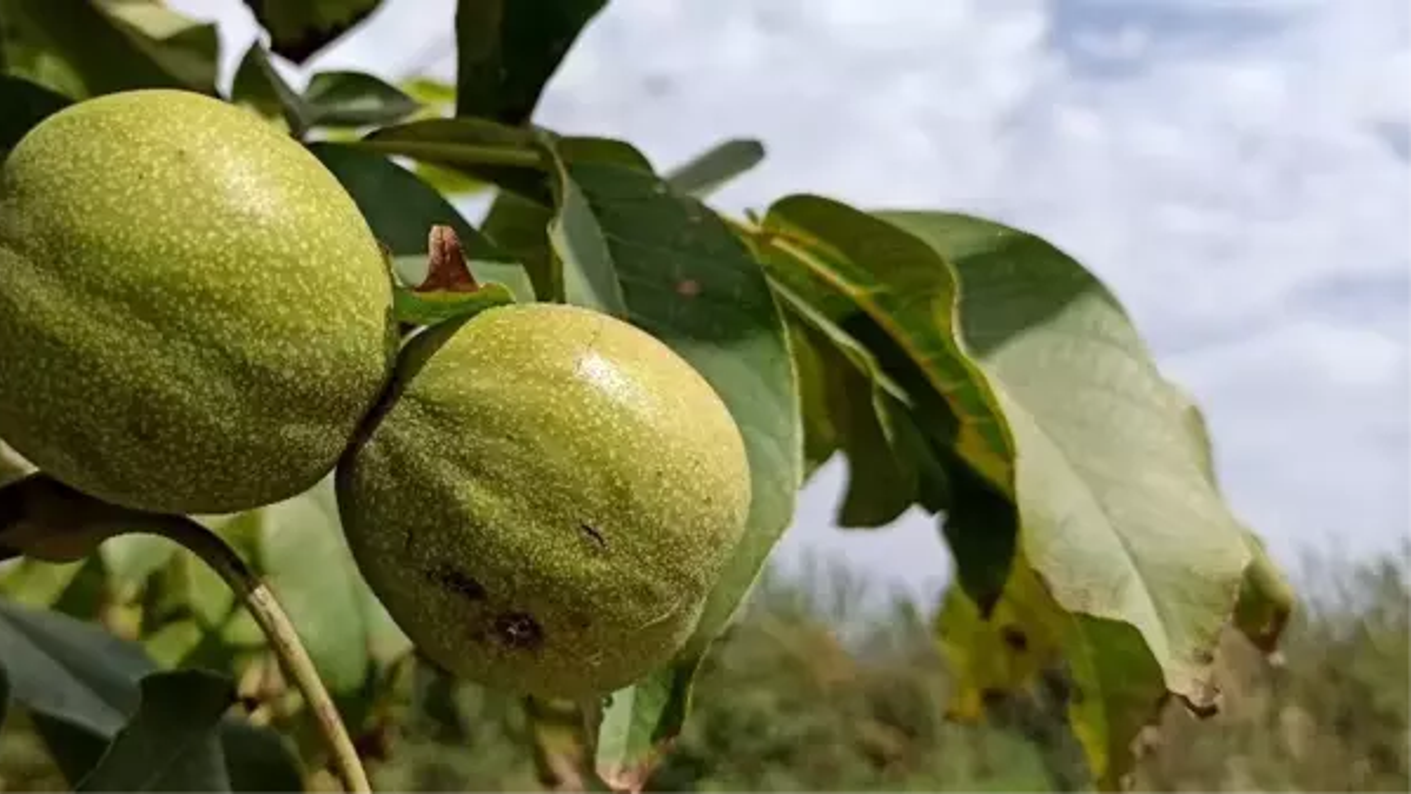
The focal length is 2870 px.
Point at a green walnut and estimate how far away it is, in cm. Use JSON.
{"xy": [175, 307], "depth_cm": 30.7}
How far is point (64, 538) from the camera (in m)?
0.314
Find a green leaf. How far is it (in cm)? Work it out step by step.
Position in the image: (726, 349)
Opposite edges: (651, 764), (660, 180)
Size in pixels = sqrt((660 - 651)**2 + (764 - 180)**2) = 584 px
Physical size ~ 7.6 cm
Depth = focal length * physical size / size in pixels = 2870 * 7.6 / 584 = 37.3 cm
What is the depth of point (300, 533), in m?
0.416
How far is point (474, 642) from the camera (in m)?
0.321
